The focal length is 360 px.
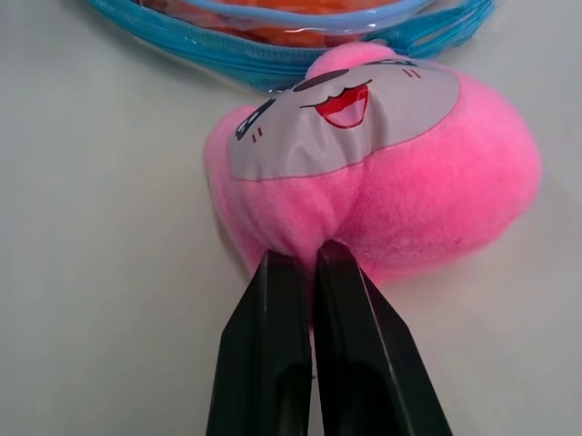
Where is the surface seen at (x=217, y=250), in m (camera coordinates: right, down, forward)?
(-0.024, 0.011, 0.126)

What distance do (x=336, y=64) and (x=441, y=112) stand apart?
36 millimetres

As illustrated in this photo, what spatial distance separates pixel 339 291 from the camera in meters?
0.068

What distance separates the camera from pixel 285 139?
0.081 meters

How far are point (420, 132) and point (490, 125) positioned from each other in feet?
0.064

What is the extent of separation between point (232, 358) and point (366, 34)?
125 millimetres

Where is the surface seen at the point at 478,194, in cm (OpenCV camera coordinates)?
(4.6, -0.5, 8.5)

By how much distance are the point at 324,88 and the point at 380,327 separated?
0.189 feet

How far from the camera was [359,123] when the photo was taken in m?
0.083

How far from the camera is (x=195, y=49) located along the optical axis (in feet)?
0.519

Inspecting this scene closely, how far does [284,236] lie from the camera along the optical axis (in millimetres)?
80

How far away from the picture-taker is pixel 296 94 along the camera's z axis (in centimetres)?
9.2

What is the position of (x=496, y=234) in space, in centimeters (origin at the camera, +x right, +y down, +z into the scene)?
(5.4, 0.4, 9.1)

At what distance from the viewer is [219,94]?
16.5 cm

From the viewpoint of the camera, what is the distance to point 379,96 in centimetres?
8.5

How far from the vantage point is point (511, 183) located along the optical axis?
87mm

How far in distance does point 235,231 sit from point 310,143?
0.115ft

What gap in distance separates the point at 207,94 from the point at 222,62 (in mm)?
17
